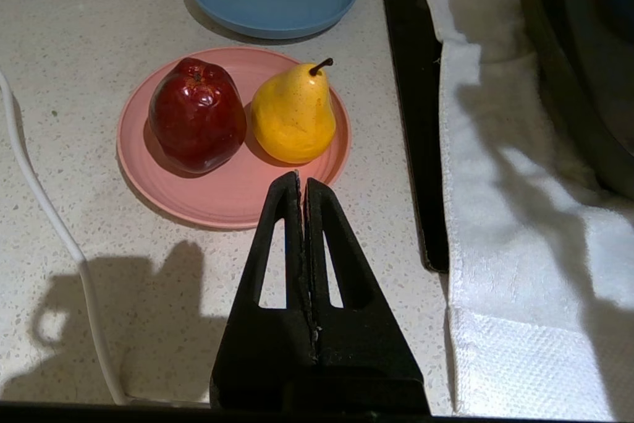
Input: To shift a digital zoom from framing the red apple to framing the yellow pear, which horizontal direction must the view pan in the image, right or left? Format: JSON
Output: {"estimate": "right"}
Input: Which way, left or right, should you tell someone standing in front of the camera and facing it to turn so the red apple is straight ahead? Format: JSON
Output: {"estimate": "right"}
Input: With the camera held level facing south, which way from centre lies the pink plate located at (214, 199), west or east? Format: JSON
Output: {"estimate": "east"}
Input: Swinging the camera left or right would put the pink plate located at (214, 199) closer to the centre of view. Which is it? Format: JSON
Output: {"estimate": "left"}
